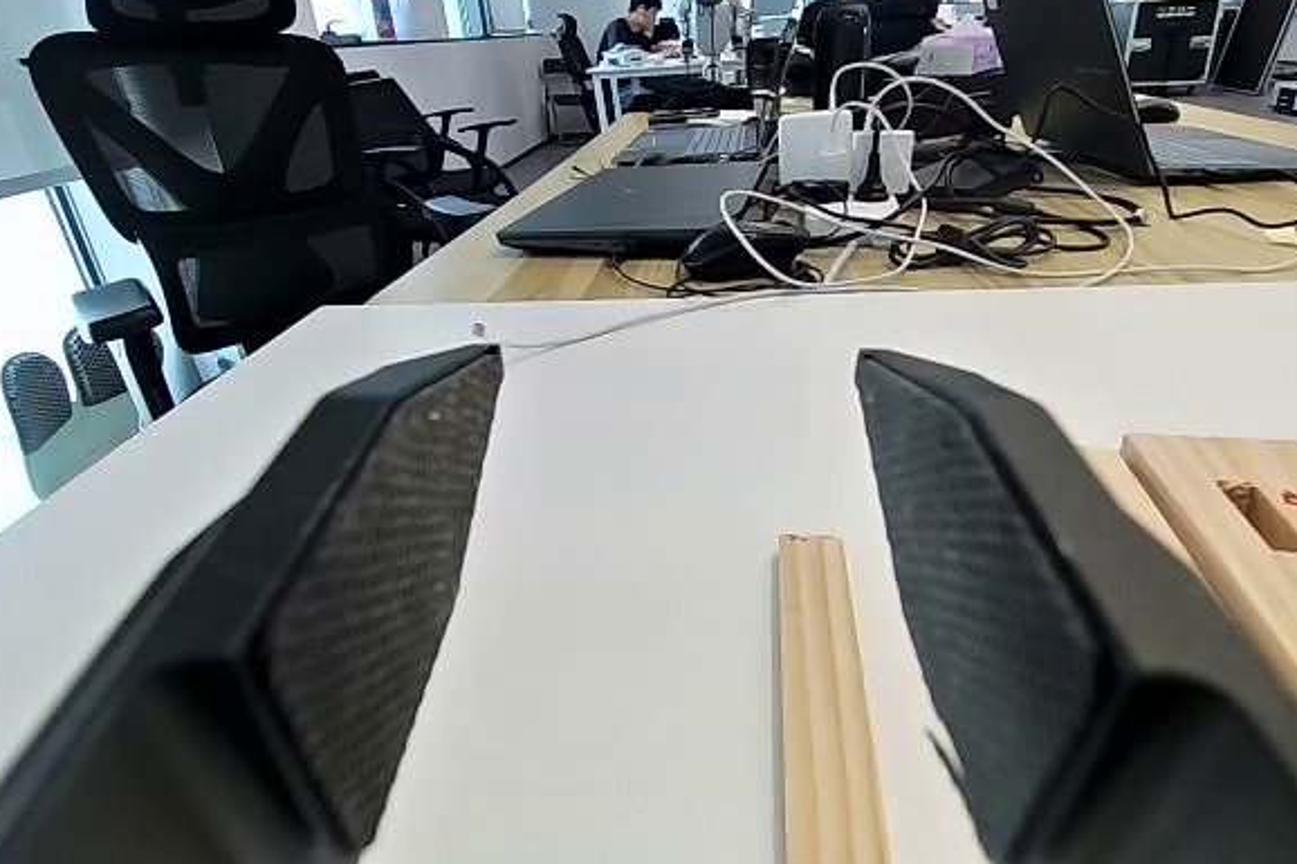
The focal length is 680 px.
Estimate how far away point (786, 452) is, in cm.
32.1
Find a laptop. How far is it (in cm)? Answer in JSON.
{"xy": [1051, 21], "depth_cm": 84.8}
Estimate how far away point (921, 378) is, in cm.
8.2
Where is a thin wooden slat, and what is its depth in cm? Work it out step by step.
Pixel: (831, 768)
Edge pixels: (781, 704), (866, 701)
Size in pixels = sqrt((866 - 781)^2 + (704 - 701)^2) = 85 px
Actual size ≈ 2.4 cm
Depth = focal length * actual size / size in pixels = 680 * 2.4 / 85 = 19.2 cm
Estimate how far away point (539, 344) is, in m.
0.450
